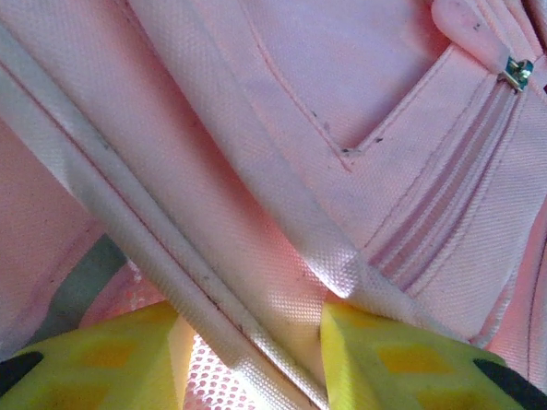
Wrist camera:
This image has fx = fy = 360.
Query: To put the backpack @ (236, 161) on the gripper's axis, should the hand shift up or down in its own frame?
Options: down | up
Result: up
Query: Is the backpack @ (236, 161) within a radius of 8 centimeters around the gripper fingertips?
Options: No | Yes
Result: Yes
